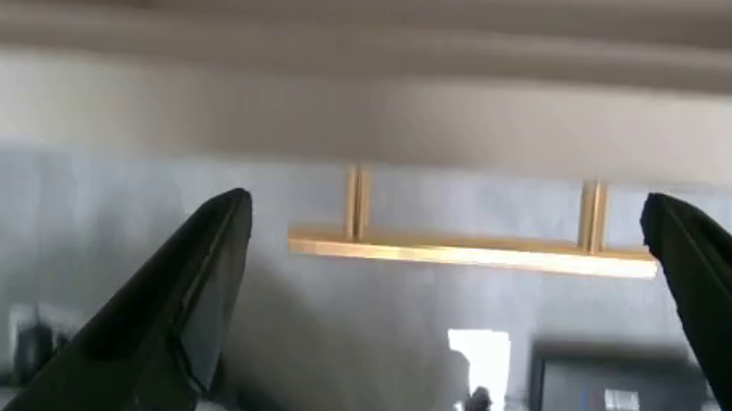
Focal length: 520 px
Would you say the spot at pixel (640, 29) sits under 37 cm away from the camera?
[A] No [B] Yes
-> B
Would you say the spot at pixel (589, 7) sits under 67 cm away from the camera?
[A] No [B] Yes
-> B
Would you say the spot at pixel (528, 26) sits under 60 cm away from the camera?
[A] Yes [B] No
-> A
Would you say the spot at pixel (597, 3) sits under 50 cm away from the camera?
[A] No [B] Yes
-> B
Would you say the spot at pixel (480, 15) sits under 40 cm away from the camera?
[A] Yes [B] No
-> A
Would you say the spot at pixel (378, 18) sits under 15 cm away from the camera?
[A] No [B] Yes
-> A
